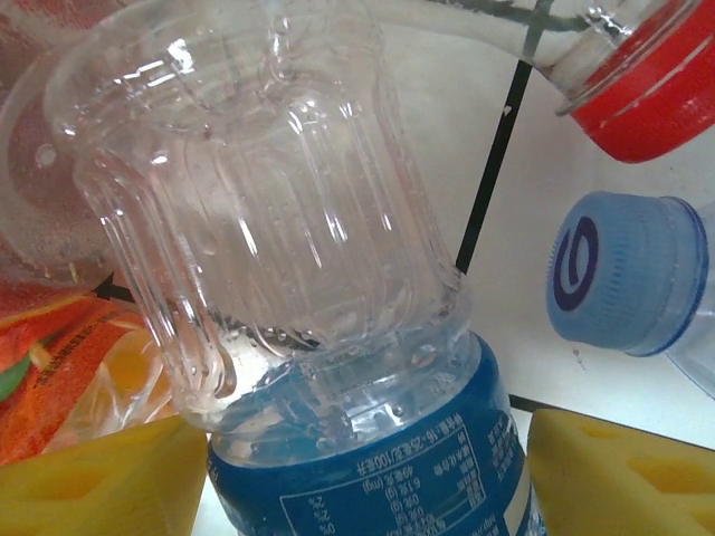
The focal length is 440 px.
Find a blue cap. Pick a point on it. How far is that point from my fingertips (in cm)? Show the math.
Where the fingertips would meet: at (367, 435), depth ≈ 9.3 cm
Blue cap: at (626, 274), depth ≈ 7.8 cm
Forward = object depth − fingertip depth = 7.8 − 9.3 = -1.5 cm
Right of the fingertips ≈ 4.6 cm
Down from the fingertips ≈ -3.4 cm
Total distance = √(forward² + right² + down²) = √((-1.5)² + 4.6² + (-3.4)²) = 5.9 cm
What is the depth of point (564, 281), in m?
0.094
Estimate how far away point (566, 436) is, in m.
0.077
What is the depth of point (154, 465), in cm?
7.2
